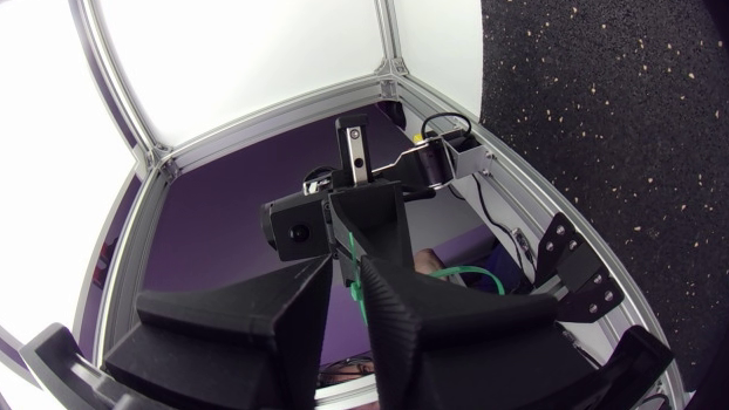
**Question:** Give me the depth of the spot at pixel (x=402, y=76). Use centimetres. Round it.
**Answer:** approximately 66 centimetres

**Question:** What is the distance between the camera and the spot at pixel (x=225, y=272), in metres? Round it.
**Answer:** approximately 1.65 metres

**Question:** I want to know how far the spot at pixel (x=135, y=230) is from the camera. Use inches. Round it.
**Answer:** approximately 17 inches

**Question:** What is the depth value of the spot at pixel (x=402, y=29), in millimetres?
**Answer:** approximately 572 millimetres

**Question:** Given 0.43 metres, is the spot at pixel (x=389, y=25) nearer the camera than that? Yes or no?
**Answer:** no

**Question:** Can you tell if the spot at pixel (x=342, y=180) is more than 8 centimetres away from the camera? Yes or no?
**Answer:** yes

